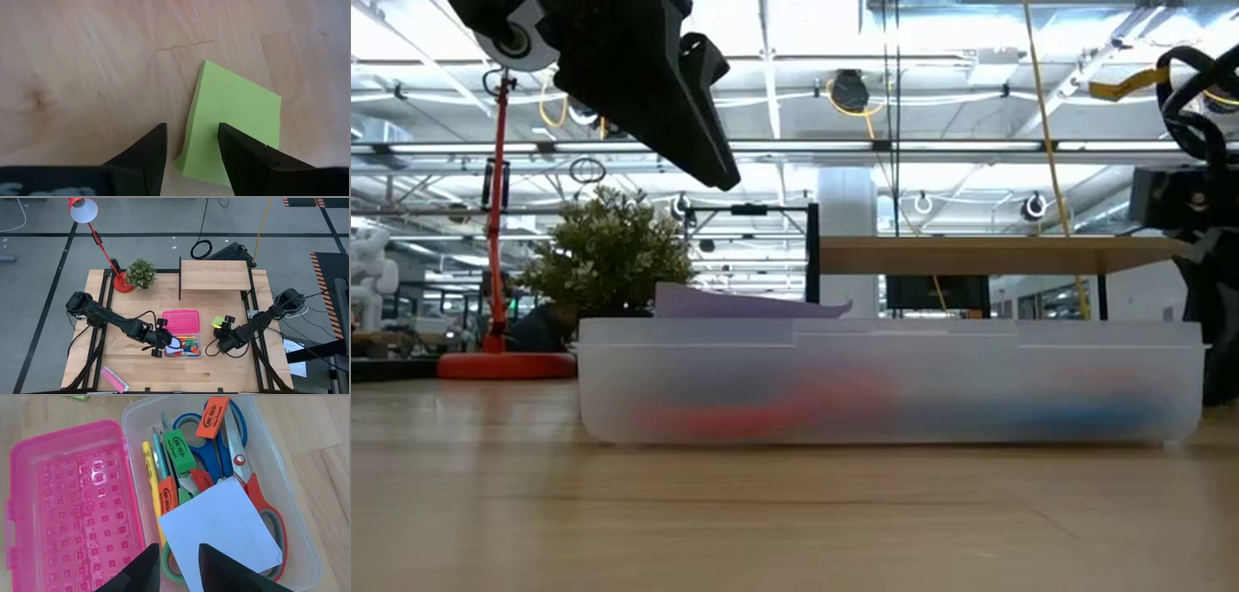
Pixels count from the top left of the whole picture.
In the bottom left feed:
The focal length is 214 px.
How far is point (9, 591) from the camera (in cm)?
26.2
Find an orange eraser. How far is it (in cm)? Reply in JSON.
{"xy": [216, 409], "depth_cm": 21.6}
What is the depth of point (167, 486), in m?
0.22
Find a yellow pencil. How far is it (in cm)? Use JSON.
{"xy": [150, 468], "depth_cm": 23.6}
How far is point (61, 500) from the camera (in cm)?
26.1
